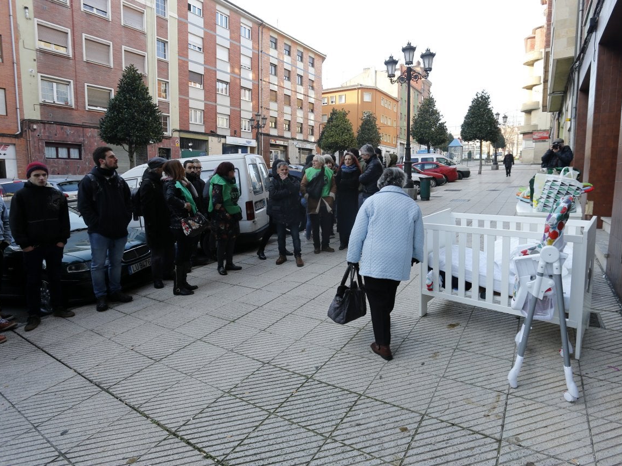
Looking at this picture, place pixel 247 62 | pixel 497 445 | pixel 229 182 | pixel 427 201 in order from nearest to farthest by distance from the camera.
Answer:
pixel 497 445, pixel 229 182, pixel 427 201, pixel 247 62

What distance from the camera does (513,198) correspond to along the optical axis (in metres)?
15.3

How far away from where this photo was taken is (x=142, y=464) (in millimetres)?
2483

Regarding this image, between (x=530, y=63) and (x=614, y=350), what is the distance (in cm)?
5575

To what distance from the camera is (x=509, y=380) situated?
118 inches

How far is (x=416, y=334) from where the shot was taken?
159 inches

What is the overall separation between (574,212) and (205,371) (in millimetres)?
5118

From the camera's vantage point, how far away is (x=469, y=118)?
36.8m

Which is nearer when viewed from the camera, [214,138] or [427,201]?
[427,201]

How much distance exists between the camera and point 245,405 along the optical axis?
3.03 m

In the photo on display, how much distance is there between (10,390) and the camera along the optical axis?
3419mm

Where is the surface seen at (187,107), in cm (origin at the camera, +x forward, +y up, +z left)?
(3417, 1006, 979)

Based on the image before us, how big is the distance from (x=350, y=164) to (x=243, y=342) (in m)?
4.48

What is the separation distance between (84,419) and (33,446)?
32 cm

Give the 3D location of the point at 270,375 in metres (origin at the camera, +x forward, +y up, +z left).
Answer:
(3.44, -1.15, 0.33)

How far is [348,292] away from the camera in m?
3.64

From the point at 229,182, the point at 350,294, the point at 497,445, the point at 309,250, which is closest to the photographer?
the point at 497,445

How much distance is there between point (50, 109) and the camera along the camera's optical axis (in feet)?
83.7

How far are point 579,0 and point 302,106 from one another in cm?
3771

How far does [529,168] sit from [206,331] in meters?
37.0

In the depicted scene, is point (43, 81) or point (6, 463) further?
point (43, 81)

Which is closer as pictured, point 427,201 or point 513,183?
point 427,201

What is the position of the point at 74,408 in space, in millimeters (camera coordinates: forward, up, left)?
(3113, -1265, 1703)
